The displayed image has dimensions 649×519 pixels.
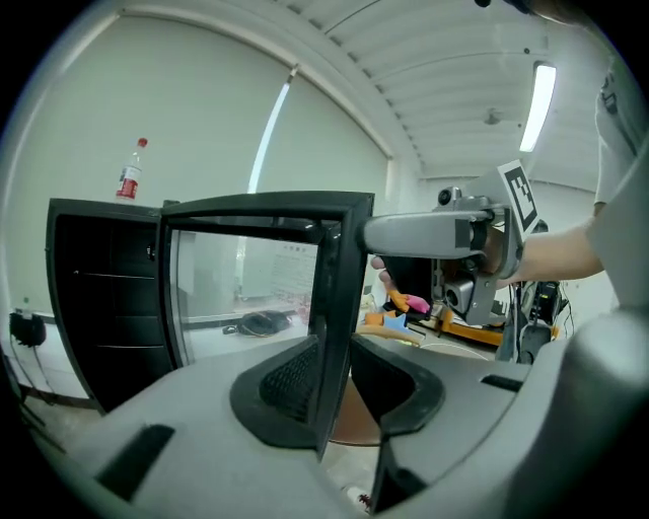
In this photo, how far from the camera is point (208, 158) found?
654 millimetres

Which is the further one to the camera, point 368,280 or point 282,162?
point 368,280

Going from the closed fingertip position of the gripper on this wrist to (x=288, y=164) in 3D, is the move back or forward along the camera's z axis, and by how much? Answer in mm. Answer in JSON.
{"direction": "forward", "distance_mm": 903}

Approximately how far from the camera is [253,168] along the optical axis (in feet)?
2.790

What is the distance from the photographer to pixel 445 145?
1701mm

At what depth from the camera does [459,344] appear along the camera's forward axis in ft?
5.199

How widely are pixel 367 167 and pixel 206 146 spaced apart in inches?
64.94

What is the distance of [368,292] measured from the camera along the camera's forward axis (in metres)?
2.121

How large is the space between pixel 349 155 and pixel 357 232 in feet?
5.656

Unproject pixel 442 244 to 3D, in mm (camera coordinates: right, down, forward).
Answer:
(72, -9, 85)

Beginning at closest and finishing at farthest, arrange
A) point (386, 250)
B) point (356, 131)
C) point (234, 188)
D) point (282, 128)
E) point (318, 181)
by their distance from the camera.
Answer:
point (386, 250) < point (234, 188) < point (282, 128) < point (318, 181) < point (356, 131)

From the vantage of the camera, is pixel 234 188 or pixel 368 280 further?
pixel 368 280

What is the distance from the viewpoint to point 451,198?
0.128m

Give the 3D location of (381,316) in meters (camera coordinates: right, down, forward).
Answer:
(0.586, 0.649, 1.620)

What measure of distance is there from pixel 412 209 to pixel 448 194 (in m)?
2.674

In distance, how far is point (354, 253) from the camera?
0.341ft

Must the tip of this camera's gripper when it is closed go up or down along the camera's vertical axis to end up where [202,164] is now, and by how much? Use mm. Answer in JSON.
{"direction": "up", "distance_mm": 592}

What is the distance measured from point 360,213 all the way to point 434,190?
3228 mm

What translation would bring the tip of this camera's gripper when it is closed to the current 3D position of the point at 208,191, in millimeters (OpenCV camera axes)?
(-702, -445, 592)

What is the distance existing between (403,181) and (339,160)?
1.178 metres

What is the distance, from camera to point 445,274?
12.6 centimetres

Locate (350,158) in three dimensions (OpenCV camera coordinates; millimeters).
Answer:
(219, -1072, 1452)

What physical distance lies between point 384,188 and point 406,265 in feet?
7.462

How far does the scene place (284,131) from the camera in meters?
0.926

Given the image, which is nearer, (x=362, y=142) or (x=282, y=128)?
(x=282, y=128)

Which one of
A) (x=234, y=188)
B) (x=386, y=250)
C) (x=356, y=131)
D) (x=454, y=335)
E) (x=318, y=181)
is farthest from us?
(x=454, y=335)

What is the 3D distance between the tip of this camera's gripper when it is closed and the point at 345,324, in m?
0.010
